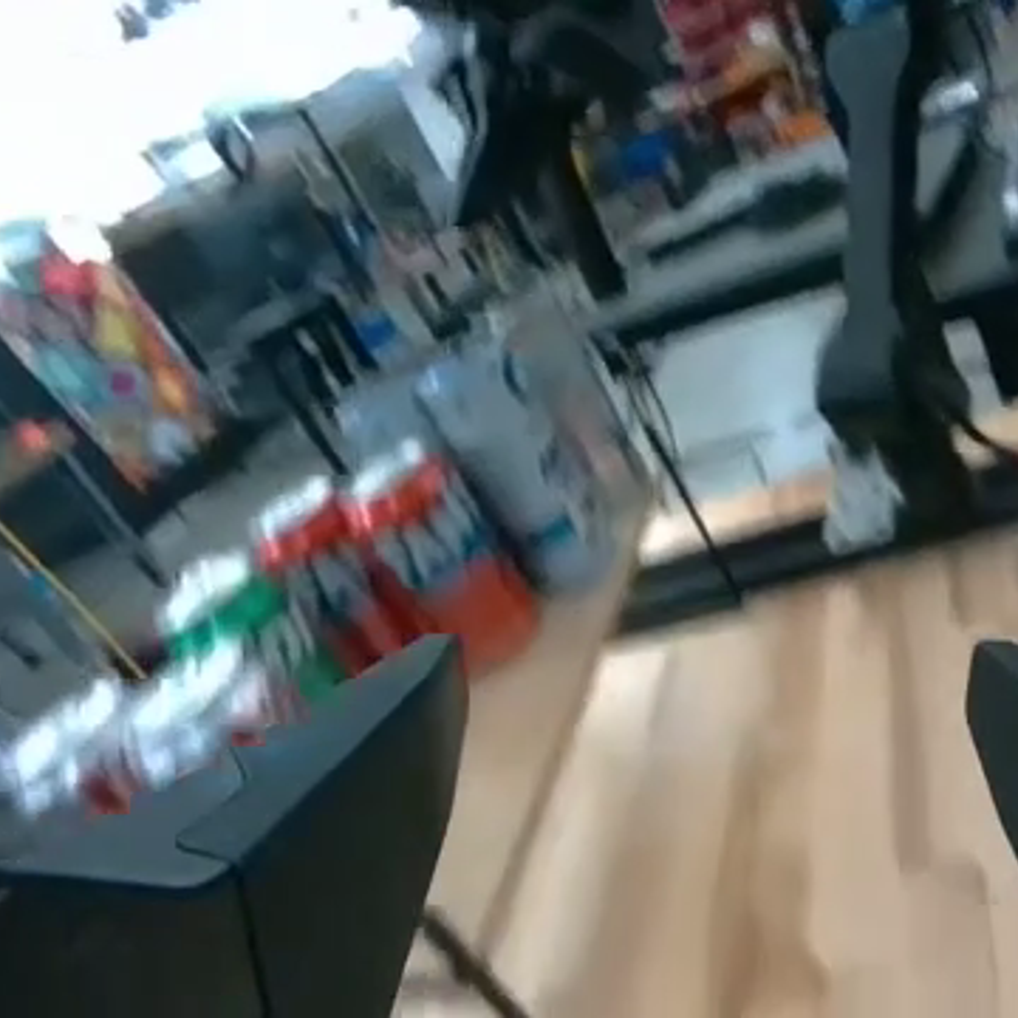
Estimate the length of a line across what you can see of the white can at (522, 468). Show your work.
Physical size ≈ 15.1 cm
Opposite edges: (455, 360), (592, 578)
Size in the image = √((592 - 455)² + (578 - 360)²) = 257 px
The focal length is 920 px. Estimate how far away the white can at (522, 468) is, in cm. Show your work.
Depth = focal length · physical size / size in the image = 920 · 15.1 / 257 = 54.1 cm
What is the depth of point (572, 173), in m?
1.108
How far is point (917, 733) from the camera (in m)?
0.534
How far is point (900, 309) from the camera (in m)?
0.627
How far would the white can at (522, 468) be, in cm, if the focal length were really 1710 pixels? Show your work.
Depth = focal length · physical size / size in the image = 1710 · 15.1 / 257 = 100.5 cm
